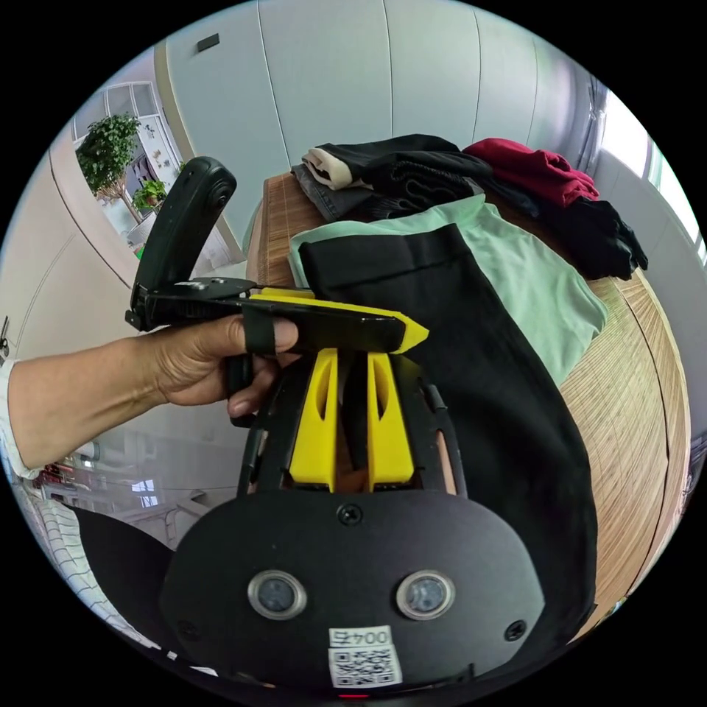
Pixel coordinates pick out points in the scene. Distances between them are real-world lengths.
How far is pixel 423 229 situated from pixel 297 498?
1.337ft

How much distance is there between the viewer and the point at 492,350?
0.223m

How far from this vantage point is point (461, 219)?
335 mm

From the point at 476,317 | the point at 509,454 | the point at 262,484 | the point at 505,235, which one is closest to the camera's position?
the point at 262,484

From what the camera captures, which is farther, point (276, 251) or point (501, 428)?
point (276, 251)

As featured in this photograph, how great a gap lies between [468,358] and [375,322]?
0.175 metres

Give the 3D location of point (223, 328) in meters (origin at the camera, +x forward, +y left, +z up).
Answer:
(0.092, 0.066, 0.016)

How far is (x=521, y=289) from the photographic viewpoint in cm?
27.0

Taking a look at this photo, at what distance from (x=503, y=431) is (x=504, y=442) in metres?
0.012

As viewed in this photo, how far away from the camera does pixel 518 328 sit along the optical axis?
22.5 cm

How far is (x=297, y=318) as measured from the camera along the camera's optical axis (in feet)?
0.323

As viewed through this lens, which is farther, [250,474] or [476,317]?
[476,317]

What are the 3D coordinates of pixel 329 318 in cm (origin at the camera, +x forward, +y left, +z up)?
(9.9, 1.2, 2.0)

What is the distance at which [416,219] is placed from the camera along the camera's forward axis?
12.51 inches

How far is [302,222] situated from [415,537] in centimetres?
50.1

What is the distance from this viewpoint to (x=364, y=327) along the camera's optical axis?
102 mm

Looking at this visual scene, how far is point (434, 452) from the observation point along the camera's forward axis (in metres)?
0.065

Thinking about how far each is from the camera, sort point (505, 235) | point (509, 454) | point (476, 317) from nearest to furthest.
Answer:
point (509, 454), point (476, 317), point (505, 235)

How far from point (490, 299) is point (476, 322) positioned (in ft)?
0.159

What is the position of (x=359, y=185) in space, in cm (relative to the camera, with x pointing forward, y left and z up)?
(32.4, -1.3, 34.8)

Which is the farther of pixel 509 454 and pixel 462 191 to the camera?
pixel 462 191

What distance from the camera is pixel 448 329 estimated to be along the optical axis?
0.236 m

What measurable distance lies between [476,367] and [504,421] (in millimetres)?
72
